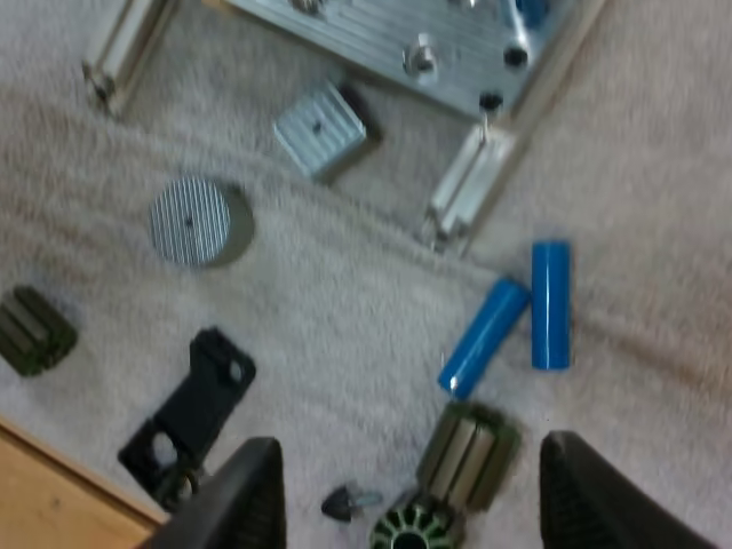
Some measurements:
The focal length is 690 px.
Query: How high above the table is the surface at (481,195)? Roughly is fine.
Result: Measured up from the table, the surface at (481,195) is at 22 millimetres.
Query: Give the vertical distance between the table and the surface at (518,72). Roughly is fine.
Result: The surface at (518,72) is 57 millimetres above the table.
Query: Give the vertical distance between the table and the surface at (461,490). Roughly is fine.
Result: The surface at (461,490) is 34 millimetres above the table.
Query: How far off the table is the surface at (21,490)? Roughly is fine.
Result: Measured up from the table, the surface at (21,490) is at 0 millimetres.
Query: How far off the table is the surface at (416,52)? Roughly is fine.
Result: Measured up from the table, the surface at (416,52) is at 57 millimetres.
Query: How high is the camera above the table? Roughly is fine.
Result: The camera is 362 millimetres above the table.
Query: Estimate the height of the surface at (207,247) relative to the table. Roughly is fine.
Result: Measured up from the table, the surface at (207,247) is at 27 millimetres.
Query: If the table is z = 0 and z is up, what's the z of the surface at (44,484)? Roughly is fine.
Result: Measured up from the table, the surface at (44,484) is at 0 millimetres.
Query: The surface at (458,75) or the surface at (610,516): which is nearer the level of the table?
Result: Of the surface at (458,75) and the surface at (610,516), the surface at (458,75) is lower.
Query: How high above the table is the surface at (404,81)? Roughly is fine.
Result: Relative to the table, the height of the surface at (404,81) is 58 millimetres.
